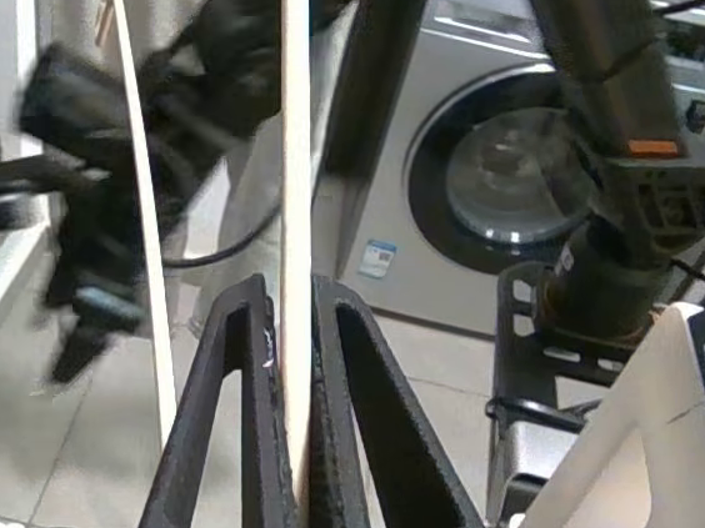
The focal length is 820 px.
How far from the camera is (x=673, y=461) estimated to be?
37.7 centimetres

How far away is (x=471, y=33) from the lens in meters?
1.566

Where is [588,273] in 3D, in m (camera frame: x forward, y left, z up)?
(0.719, -0.190, -0.010)

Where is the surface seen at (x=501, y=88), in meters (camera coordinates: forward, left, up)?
(1.611, -0.264, 0.323)

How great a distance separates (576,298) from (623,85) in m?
0.240

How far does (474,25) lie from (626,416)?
1.231m

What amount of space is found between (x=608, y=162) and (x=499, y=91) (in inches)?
41.02

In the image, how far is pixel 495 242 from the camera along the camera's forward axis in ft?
5.856

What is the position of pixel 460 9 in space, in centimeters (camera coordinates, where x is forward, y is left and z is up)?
(154.9, -18.1, 45.1)

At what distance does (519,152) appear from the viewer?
179.7 cm

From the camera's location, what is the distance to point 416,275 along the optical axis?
187.7 cm

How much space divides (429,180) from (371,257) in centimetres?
23.5

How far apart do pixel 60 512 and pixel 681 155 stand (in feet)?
4.155

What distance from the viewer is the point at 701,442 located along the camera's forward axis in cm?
35.6

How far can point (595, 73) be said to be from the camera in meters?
0.531

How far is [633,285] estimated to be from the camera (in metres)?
0.704

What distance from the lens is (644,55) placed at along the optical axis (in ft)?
1.727
